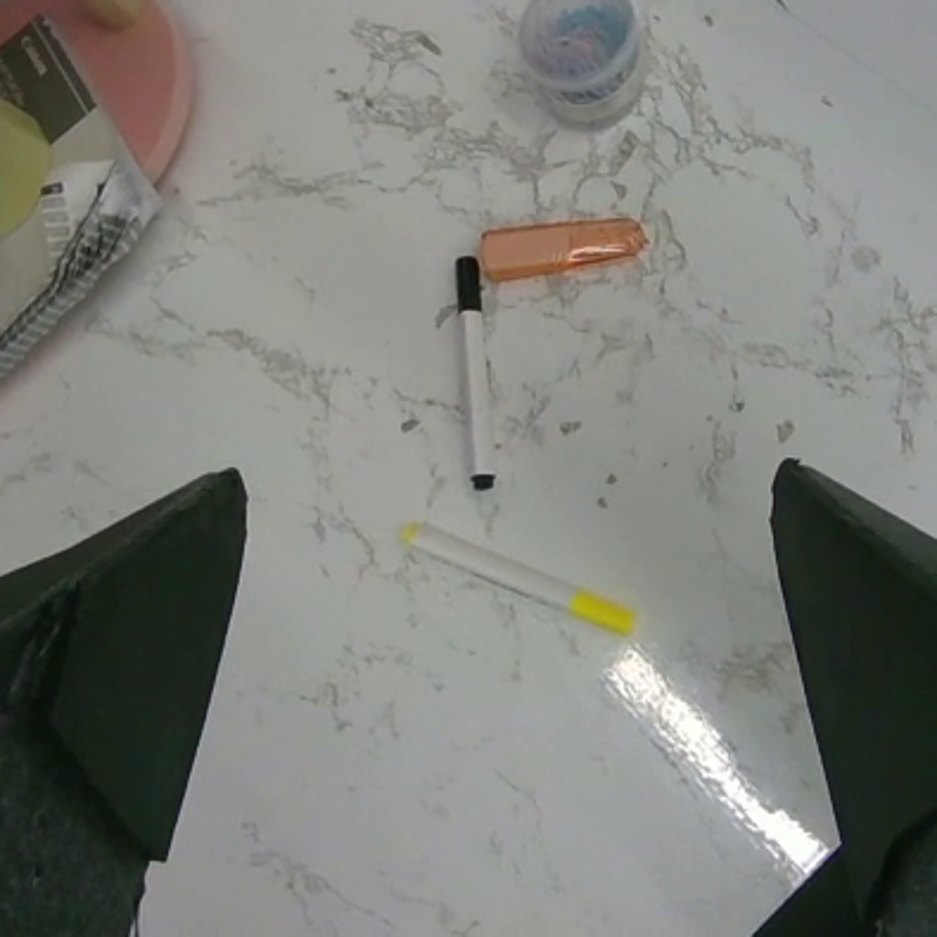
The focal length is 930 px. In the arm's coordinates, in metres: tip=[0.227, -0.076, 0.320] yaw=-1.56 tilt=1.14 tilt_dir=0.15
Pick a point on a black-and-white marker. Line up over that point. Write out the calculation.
Black-and-white marker: pixel (466, 271)
Going straight down, the gripper lands at: (694, 560)
Offset right in the picture ≈ -0.109 m
Offset up in the picture ≈ 0.150 m
Picture right, in the arm's axes = (cos(yaw), sin(yaw)) = (cos(-1.56), sin(-1.56)) = (0.011, -1.000)
Picture up, in the arm's axes = (-sin(yaw), cos(yaw)) = (1.000, 0.011)
Move = offset right · picture right + offset up · picture up = -0.109 · (0.011, -1.000) + 0.150 · (1.000, 0.011) = (0.149, 0.111) m
Goal = tip + move = (0.227, -0.076) + (0.149, 0.111) = (0.376, 0.035) m
Distance to move = √(0.149² + 0.111²) = 0.186 m
Lined up already (within 0.02 m)? 0.186 ≥ 0.02, so no
